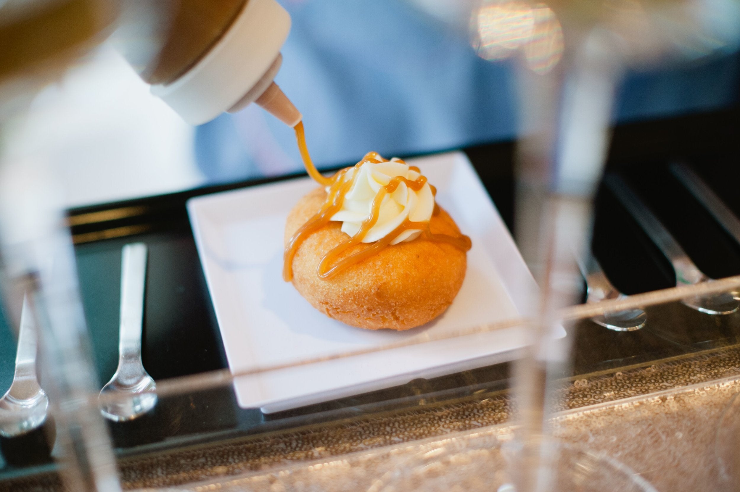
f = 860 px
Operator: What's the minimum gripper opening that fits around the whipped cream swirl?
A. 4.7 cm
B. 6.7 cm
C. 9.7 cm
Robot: A
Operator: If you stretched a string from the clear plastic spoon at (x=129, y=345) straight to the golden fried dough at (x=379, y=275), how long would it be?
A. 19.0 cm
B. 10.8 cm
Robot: B
